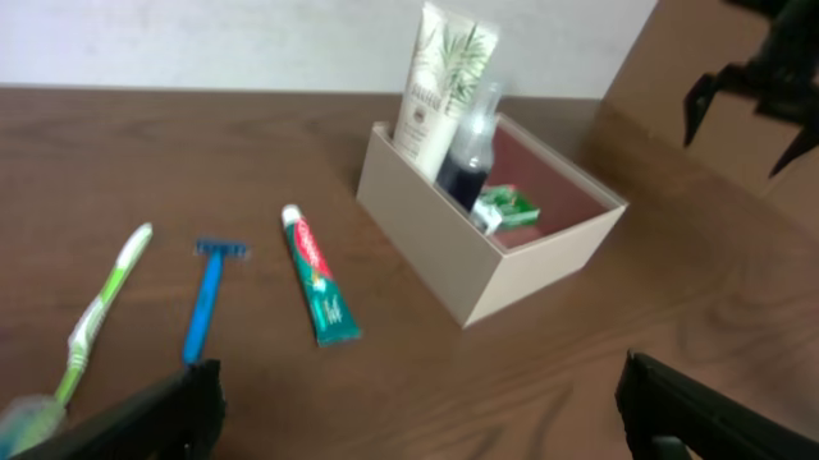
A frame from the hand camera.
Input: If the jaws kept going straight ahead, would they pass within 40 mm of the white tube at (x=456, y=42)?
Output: no
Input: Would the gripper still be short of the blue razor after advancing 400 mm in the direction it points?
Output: no
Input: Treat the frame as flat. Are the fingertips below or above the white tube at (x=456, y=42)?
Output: below
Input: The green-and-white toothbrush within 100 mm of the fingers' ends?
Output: no
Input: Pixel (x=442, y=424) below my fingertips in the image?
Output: yes
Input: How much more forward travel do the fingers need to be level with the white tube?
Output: 280 mm
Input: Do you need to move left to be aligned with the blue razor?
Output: yes
